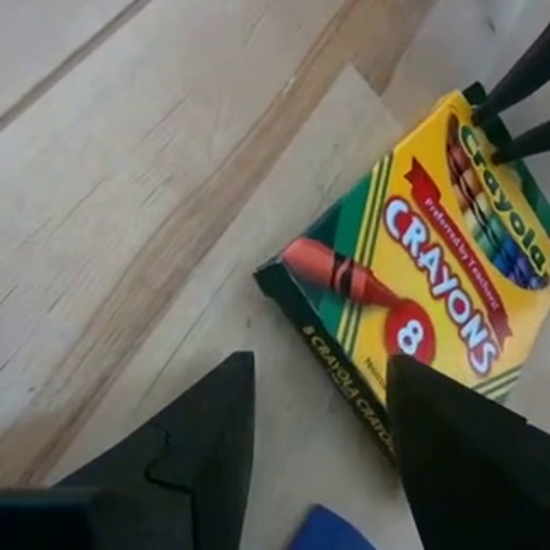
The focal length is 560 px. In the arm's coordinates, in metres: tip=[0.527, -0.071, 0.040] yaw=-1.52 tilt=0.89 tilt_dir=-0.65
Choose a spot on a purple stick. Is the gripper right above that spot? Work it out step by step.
Purple stick: at (335, 549)
Spot straight below the gripper: (279, 381)
Error right in the image: about 0.013 m
Error up in the image: about -0.035 m
Image right, in the arm's axes = (cos(yaw), sin(yaw)) = (cos(-1.52), sin(-1.52)) = (0.051, -0.999)
Image up, in the arm's axes = (-sin(yaw), cos(yaw)) = (0.999, 0.051)
Move = error right * image right + error up * image up = 0.013 * (0.051, -0.999) + (-0.035) * (0.999, 0.051) = (-0.034, -0.015) m
Target = tip + move = (0.527, -0.071) + (-0.034, -0.015) = (0.493, -0.086) m
Distance to move = sqrt((-0.034)^2 + (-0.015)^2) = 0.037 m
Lined up (within 0.02 m)? 0.037 >= 0.02, so no
